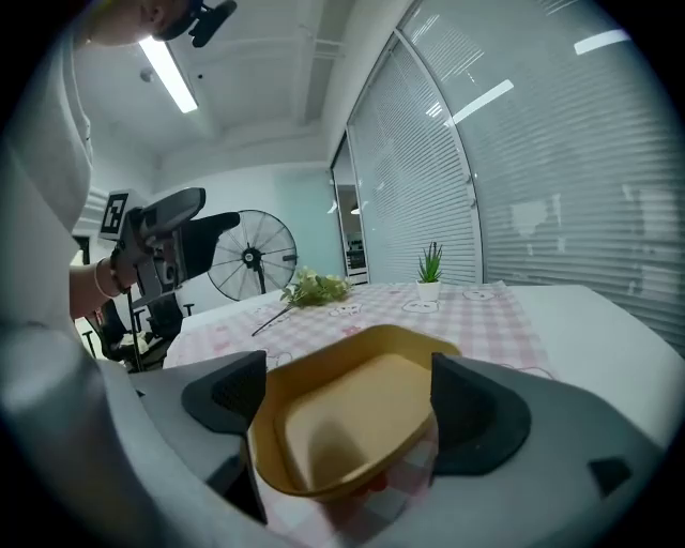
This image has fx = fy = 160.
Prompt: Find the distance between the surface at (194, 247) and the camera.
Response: 0.194 metres

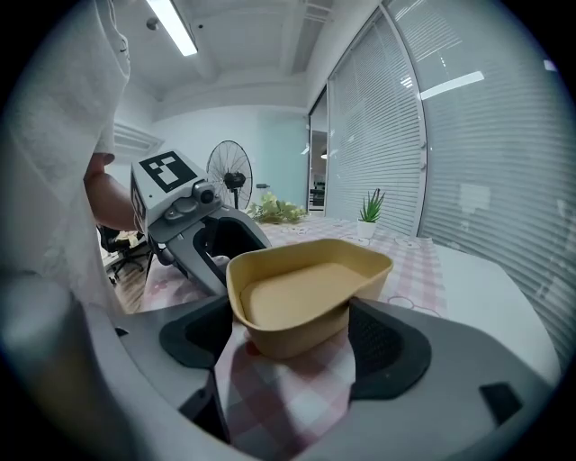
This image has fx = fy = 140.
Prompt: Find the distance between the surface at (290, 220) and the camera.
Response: 0.515 metres

